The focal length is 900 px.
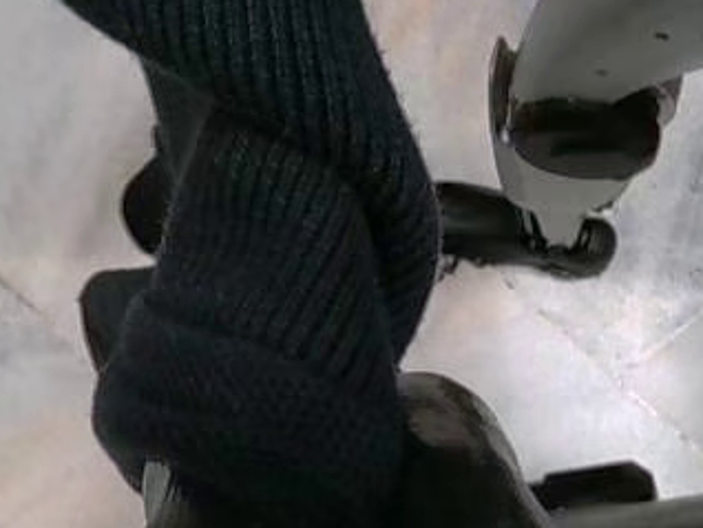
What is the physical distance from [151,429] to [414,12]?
2.706ft

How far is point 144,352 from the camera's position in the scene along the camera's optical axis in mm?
68

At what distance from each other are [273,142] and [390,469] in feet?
0.085

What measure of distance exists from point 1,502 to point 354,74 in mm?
781

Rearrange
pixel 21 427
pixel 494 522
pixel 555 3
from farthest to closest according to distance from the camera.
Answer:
pixel 21 427, pixel 555 3, pixel 494 522

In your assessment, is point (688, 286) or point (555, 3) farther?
point (688, 286)

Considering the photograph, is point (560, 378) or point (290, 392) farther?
point (560, 378)

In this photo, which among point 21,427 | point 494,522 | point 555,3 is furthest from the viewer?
point 21,427

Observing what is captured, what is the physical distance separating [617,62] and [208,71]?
39.6 centimetres

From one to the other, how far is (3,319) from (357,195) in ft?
2.541

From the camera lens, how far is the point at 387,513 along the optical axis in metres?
0.064

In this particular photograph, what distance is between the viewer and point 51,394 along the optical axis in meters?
0.766

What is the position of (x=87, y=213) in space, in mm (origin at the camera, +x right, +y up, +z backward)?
(-239, 46, -795)

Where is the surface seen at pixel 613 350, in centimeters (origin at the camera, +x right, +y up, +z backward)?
(22.7, -7.7, -80.2)

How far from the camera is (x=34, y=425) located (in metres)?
0.760

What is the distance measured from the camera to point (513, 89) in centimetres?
50.3

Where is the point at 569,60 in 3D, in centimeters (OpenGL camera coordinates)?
(10.2, 9.5, -44.7)

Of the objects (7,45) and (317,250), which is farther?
(7,45)

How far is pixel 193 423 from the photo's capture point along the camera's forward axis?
0.207ft

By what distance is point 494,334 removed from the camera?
796 mm

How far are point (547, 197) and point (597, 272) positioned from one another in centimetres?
24.7

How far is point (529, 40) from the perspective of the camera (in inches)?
18.66

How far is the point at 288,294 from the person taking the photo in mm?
65
